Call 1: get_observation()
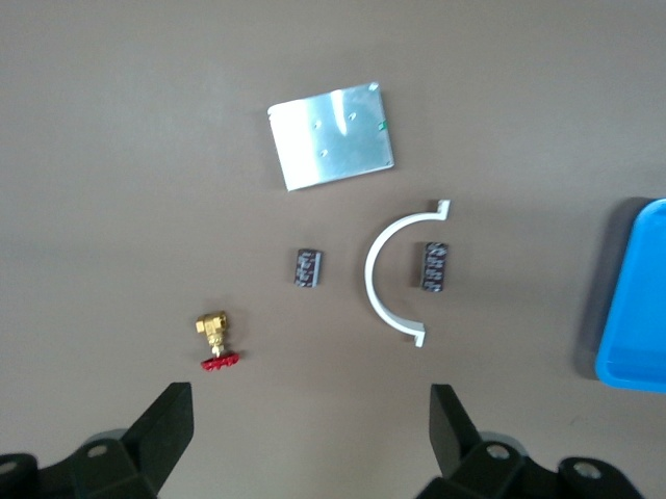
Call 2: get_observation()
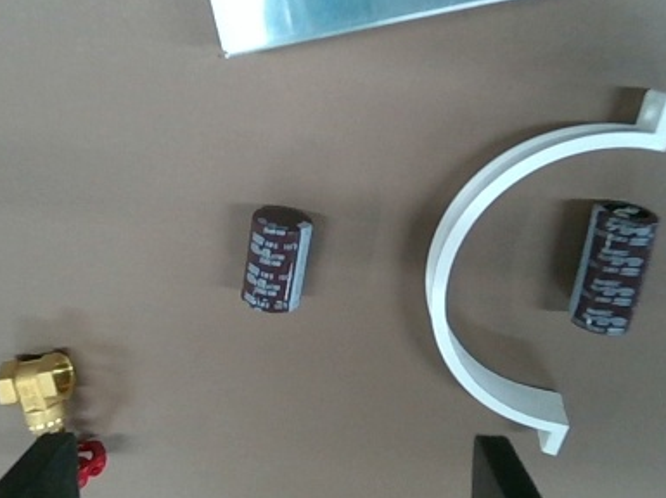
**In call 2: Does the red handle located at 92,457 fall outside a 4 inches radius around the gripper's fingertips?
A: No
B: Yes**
B: Yes

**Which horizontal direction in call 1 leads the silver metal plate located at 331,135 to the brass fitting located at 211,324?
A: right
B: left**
B: left

